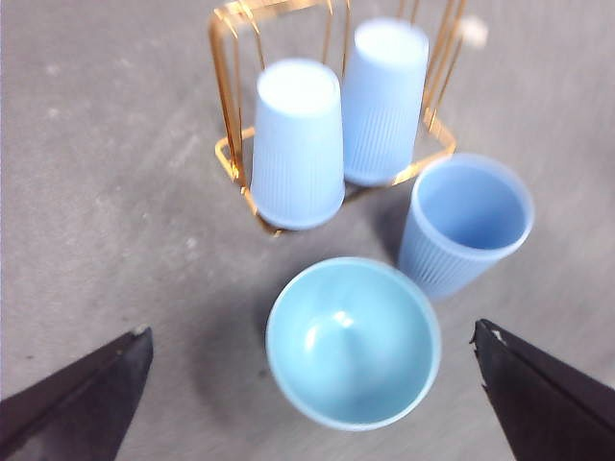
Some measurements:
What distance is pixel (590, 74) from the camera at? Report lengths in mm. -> 558 millimetres.
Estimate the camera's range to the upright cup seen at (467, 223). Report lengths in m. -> 0.361 metres.
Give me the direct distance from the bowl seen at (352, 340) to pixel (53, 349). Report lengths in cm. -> 23.6 centimetres.
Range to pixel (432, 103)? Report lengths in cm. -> 51.4 centimetres.
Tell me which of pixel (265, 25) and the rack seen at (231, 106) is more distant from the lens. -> Pixel (265, 25).
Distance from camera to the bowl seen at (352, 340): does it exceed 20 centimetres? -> Yep.
